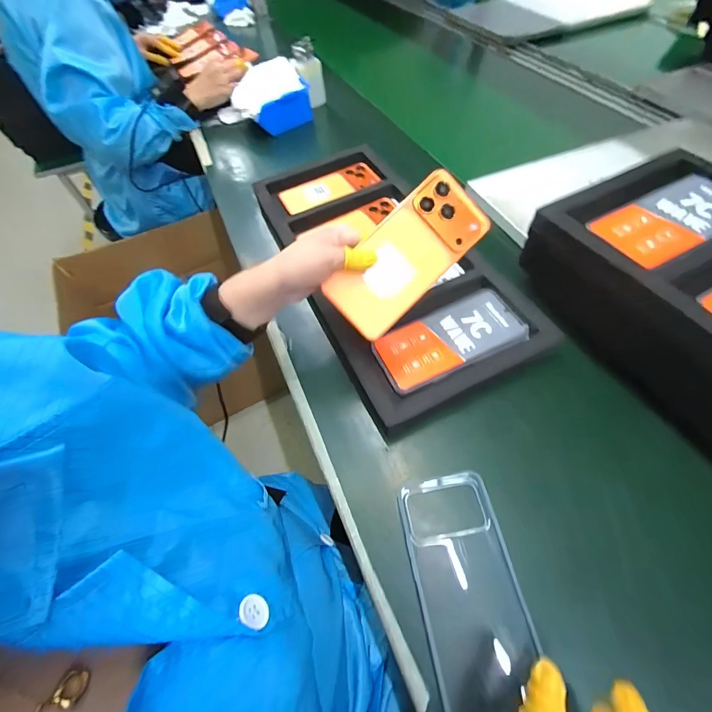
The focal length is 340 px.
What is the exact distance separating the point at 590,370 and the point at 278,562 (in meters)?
0.35

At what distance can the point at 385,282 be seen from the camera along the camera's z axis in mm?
328

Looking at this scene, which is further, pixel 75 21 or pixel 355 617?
pixel 75 21

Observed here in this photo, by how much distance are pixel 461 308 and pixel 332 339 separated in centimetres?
15.7

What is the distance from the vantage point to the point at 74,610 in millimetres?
146

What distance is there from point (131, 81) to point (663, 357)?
3.365ft

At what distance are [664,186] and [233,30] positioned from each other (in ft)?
4.43

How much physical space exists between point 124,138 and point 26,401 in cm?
80.4

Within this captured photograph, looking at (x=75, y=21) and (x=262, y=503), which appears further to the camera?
(x=75, y=21)

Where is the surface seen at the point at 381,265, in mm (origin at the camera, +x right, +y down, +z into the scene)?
(24, -86, 324)

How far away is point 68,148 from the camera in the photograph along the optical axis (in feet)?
3.76

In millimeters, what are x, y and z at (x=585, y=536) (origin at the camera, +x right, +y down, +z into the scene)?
(214, 168, 319)

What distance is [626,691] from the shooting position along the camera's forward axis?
0.622 ft

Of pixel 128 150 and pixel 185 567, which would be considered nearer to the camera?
pixel 185 567

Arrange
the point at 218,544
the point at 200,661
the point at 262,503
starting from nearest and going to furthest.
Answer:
1. the point at 200,661
2. the point at 218,544
3. the point at 262,503

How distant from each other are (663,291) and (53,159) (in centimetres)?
165.0

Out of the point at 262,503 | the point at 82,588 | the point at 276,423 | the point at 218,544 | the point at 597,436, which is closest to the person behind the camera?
the point at 82,588

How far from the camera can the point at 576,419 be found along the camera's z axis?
35.8 centimetres

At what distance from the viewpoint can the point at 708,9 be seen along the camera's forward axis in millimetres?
874

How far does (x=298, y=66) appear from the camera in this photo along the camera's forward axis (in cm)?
69.6

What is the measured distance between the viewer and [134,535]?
0.613ft

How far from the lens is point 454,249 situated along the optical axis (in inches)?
13.01

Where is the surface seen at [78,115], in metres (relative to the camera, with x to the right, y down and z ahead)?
(-0.550, -0.476, 0.679)
